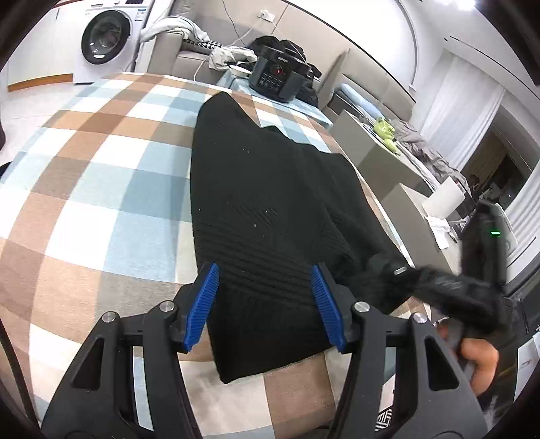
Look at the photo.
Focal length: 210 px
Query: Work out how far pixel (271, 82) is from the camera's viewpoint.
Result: around 87.0 cm
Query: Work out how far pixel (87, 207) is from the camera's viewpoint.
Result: around 14.3 cm
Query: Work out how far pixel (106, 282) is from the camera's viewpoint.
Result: around 11.7 cm
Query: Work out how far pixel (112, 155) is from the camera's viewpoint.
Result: around 19.5 cm
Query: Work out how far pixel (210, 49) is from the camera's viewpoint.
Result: around 120.2 cm
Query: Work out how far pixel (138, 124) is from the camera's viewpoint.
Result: around 25.3 cm
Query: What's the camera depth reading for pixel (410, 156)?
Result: around 146.5 cm
